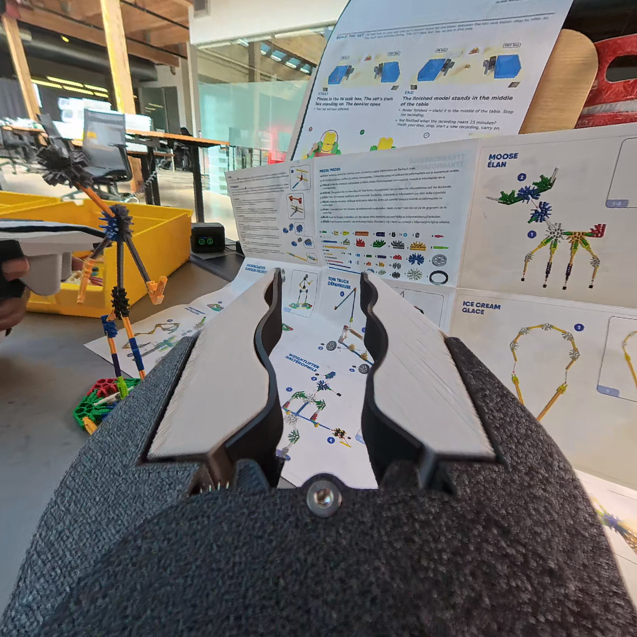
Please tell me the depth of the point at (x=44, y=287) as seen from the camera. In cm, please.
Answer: Around 29.0 cm.
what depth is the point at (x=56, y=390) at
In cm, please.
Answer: I'd estimate 29.4 cm.
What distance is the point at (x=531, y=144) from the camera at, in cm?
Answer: Looks like 25.6 cm.
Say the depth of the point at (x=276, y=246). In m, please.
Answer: Maybe 0.468 m.
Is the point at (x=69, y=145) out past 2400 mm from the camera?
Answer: Yep.
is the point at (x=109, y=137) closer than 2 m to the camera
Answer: Nope.
